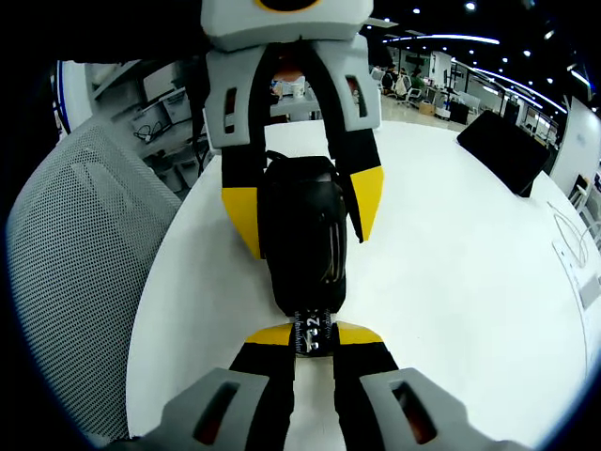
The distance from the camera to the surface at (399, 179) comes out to 0.235m.
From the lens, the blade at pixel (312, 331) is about 0.106m away.
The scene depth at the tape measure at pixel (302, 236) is 0.091m.
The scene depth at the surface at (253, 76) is 0.076m.
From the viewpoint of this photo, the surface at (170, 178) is 1.275m away.
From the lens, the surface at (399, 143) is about 0.320m away.
